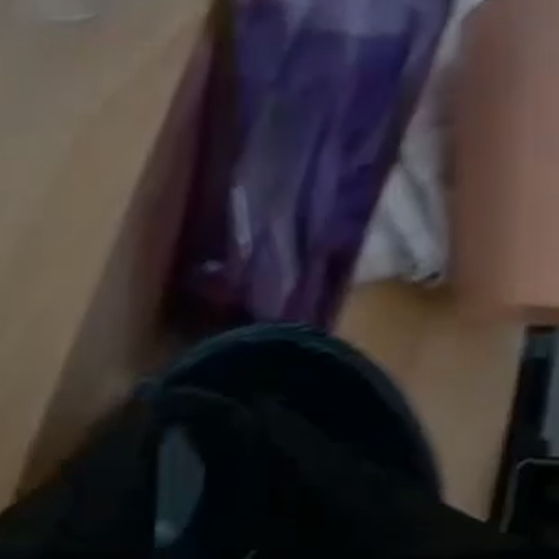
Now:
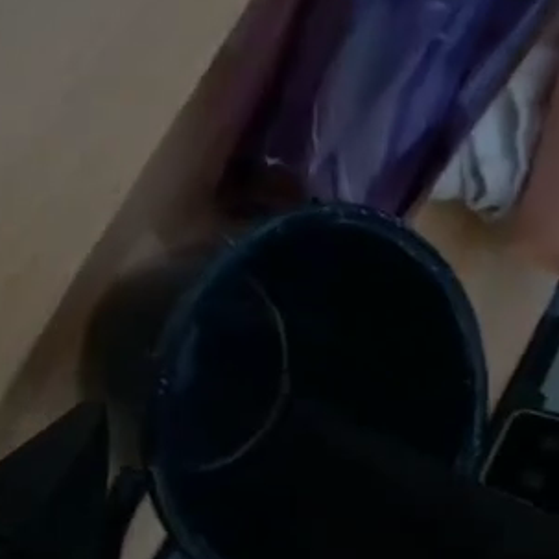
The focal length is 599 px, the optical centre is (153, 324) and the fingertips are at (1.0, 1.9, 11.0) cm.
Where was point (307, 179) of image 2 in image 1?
[236, 284]
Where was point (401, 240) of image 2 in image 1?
[325, 346]
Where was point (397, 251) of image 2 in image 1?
[324, 357]
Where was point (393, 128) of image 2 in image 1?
[299, 227]
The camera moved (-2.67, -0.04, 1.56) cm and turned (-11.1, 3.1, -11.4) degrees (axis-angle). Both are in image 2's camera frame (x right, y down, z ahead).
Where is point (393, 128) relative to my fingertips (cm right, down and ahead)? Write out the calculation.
Match in image 1: (299, 227)
Lens distortion: small
With the camera's turn undone = (299, 227) rotated by (11.1, -3.1, 11.4) degrees = (300, 135)
Disparity in x = 300 - 393 = -93 px
Pixels from centre = 300 - 153 = 147 px
Depth = (focal length * move right - pixels from centre * move ahead) / disparity = (599 * (-2.67) - 147 * 1.56) / (-93) = (-1599.33 - 229.32) / (-93) = -1828.65 / (-93) = 19.7 cm
Right of the camera = (x - centre x) * depth / focal length = (393 - 153) * 19.7 / 599 = 7.9 cm
Down from the camera = (y - centre y) * depth / focal length = (128 - 324) * 19.7 / 599 = -6.4 cm
From the fingertips = (right, down, depth) - fingertips = (7.9, -6.4, 19.7) - (1.0, 1.9, 11.0) = (6.9, -8.3, 8.7) cm
Between the fingers? no
